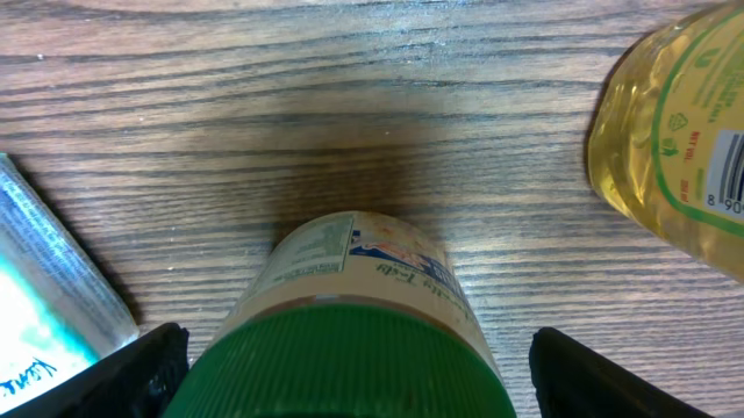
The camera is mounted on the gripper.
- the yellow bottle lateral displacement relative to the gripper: right 6.9 centimeters
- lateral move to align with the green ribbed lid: left 0.4 centimeters
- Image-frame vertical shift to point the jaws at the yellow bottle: up
